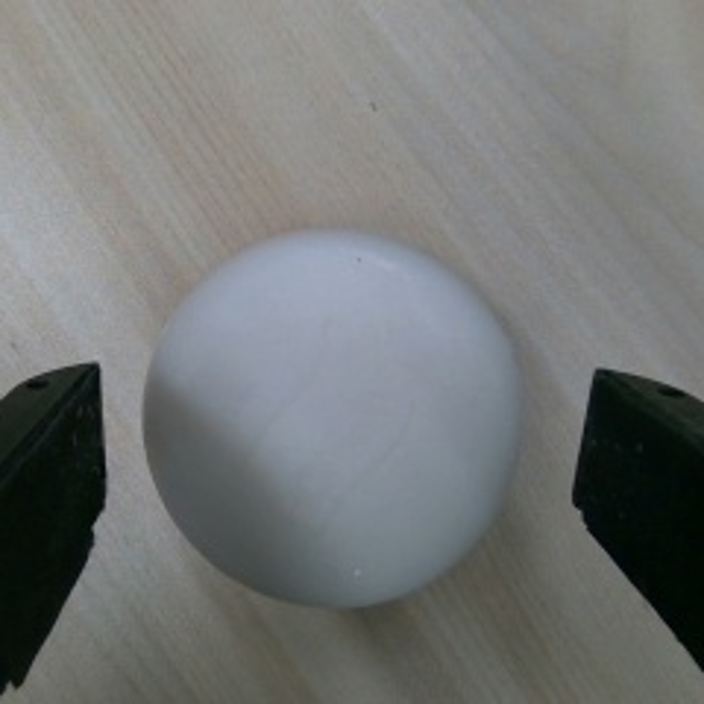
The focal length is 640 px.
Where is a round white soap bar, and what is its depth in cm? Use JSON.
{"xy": [332, 385], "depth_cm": 10.3}
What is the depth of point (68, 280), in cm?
14.1
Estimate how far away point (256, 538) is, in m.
0.105
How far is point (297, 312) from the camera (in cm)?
10.4
